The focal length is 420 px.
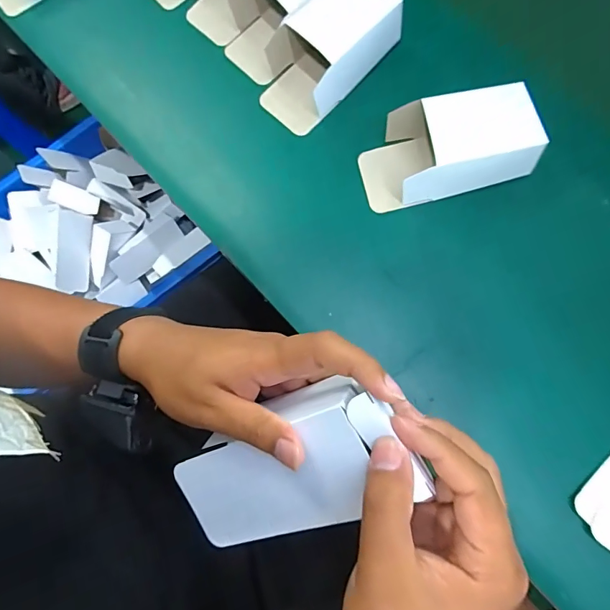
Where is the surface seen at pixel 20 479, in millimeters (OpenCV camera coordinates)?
(-161, 98, 232)

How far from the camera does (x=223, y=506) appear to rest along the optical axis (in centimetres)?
27.0

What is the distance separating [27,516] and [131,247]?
0.616 meters

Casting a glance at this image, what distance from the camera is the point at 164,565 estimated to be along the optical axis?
0.304 meters

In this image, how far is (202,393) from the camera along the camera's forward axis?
0.759 ft

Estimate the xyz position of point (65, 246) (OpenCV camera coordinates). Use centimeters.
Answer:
(-44.9, -10.9, 77.0)

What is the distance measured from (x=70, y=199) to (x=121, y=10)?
1.443 feet

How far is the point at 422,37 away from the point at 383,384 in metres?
0.479

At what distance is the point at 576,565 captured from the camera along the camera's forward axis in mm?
313

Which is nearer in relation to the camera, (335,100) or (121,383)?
(121,383)

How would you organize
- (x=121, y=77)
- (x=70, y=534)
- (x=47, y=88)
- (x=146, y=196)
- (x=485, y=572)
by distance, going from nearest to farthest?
(x=485, y=572)
(x=70, y=534)
(x=121, y=77)
(x=146, y=196)
(x=47, y=88)

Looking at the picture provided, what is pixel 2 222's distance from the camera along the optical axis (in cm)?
84.7

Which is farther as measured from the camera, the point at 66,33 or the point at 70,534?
the point at 66,33

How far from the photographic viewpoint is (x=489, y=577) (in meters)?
0.179

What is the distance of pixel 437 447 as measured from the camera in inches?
7.61

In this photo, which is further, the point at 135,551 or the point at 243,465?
the point at 135,551

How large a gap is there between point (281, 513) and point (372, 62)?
0.400m

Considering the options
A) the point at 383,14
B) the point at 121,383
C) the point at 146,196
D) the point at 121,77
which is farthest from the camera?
the point at 146,196

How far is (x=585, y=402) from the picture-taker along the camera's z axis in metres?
0.341

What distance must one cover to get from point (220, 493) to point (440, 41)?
0.570m

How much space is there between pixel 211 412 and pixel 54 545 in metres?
0.113

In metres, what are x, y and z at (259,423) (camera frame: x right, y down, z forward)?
(-0.024, 0.063, 0.219)

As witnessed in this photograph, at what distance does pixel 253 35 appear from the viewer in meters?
0.428
